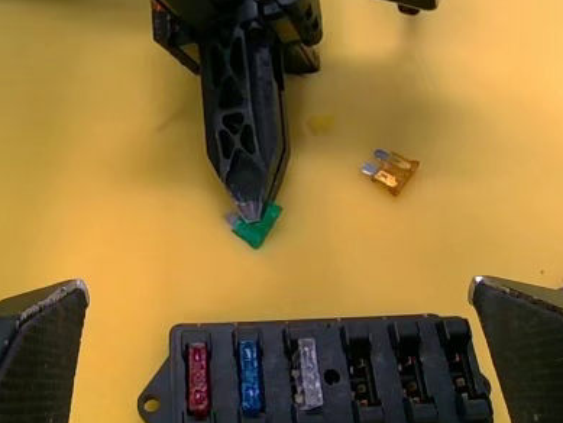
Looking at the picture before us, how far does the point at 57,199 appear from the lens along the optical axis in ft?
0.69

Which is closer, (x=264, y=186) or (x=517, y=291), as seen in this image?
(x=517, y=291)

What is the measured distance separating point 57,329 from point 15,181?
14.7 cm

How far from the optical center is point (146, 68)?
0.825 ft

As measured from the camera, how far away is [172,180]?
8.73 inches

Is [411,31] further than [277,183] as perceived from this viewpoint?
Yes

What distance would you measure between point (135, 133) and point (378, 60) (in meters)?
0.12

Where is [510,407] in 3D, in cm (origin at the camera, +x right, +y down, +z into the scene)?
(3.8, 3.3, 9.7)

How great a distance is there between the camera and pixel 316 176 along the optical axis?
0.771 feet

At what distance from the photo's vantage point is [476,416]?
0.16 metres

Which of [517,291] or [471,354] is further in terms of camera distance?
[471,354]

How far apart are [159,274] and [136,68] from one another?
0.10 meters

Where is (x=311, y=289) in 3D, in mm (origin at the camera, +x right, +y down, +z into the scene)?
(10, 29, 208)

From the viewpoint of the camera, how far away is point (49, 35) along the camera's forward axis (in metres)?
0.25

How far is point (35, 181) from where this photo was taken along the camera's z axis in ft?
0.69

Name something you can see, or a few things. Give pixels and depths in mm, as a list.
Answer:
- green fuse (258, 228): 215 mm
- fuse box (326, 401): 161 mm

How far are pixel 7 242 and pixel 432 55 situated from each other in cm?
21.2

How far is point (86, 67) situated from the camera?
24.6cm
